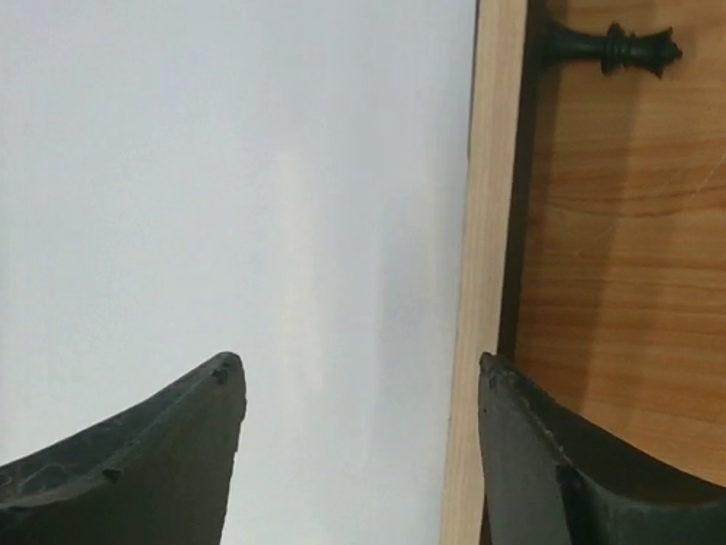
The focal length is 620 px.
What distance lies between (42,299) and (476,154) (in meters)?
0.262

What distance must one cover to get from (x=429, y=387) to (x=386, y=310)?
33mm

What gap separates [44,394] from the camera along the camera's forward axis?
0.348 metres

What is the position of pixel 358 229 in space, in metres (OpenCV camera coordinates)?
(-0.001, -0.016, 0.238)

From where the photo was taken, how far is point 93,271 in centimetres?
32.0

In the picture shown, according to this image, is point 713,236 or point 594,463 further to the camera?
point 713,236

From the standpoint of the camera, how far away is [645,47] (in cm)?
21.3

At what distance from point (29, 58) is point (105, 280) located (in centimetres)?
12.6

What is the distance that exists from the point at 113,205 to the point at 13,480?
25.4 cm

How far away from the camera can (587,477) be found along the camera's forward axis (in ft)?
0.239

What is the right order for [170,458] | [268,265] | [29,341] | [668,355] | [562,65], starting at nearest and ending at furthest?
[170,458] → [668,355] → [562,65] → [268,265] → [29,341]

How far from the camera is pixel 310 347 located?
0.832 feet

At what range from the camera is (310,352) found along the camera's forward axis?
0.833 feet

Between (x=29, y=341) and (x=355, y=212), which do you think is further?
(x=29, y=341)

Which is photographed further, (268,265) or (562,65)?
(268,265)

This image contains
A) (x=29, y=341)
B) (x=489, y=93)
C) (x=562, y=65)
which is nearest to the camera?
(x=489, y=93)

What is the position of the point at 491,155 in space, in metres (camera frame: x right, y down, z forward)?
(0.040, -0.036, 0.192)

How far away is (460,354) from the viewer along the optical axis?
0.203 meters

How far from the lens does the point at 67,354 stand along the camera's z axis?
0.336 meters

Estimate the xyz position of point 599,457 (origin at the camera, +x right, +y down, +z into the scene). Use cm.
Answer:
(3.2, 2.5, 8.2)

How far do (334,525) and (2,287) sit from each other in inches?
9.46

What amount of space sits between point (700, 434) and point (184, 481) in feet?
0.590

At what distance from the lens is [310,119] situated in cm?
24.5
